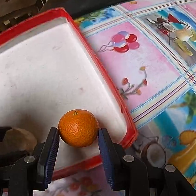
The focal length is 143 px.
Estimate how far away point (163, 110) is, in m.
0.146
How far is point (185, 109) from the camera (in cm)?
14.0
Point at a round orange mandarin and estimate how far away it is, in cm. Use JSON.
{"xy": [78, 128], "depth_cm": 11.3}
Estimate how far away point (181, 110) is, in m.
0.141
